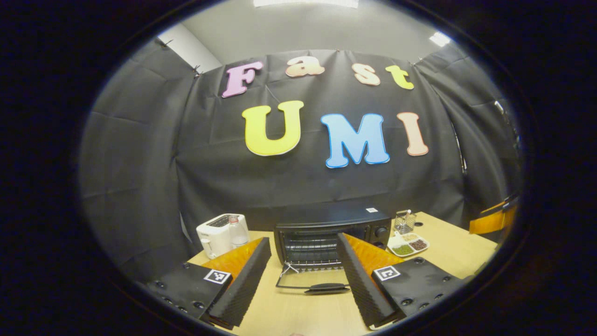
**Between the surface at <363, 207> and the white toaster at <217, 234>, which is at greater depth?**
surface at <363, 207>

**Estimate the distance from the camera to the surface at <184, 149>. Use mm. Just the number.**
762

**From the surface at <363, 207>, how far is the surface at <336, 225>? Use mm. Just the number.**
181

**How much distance separates the camera from the bottle at <237, 231>? Use mm. Just the number.**
424

**what is distance of the surface at <205, 114> to the camera
Use mm. Just the number.**
782

**From where the camera stands, is the surface at <255, 111> or the surface at <336, 225> closer?**
surface at <336, 225>

**Tell me the distance from the viewpoint to the surface at <240, 165>. Use mm. Just the number.**
755

